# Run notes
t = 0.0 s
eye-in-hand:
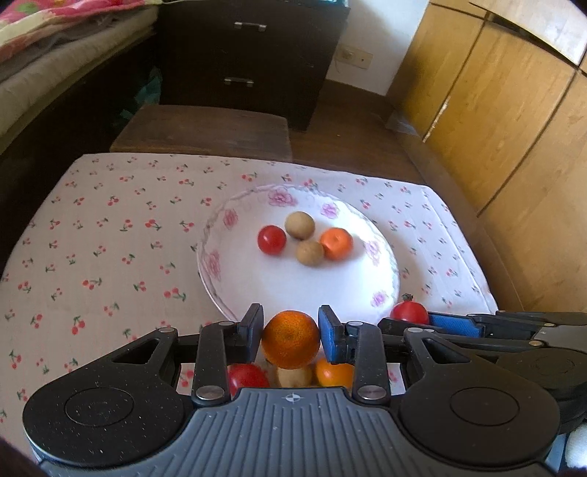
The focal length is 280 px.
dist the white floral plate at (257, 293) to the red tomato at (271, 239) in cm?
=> approx. 5.1 centimetres
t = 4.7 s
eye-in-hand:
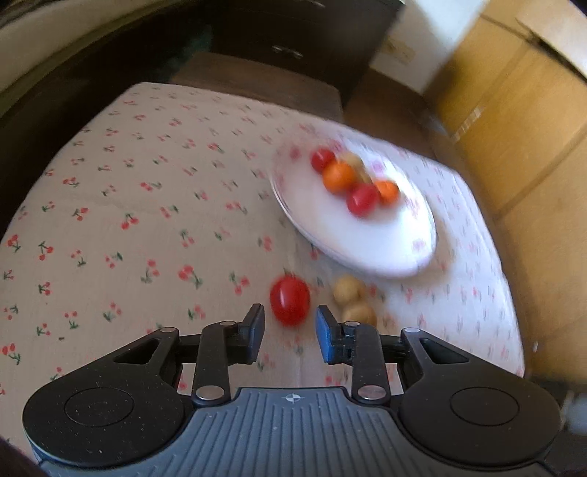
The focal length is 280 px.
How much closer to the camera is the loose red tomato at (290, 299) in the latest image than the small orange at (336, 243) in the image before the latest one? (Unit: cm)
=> 8.2 centimetres
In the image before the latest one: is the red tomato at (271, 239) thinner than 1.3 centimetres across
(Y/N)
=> N
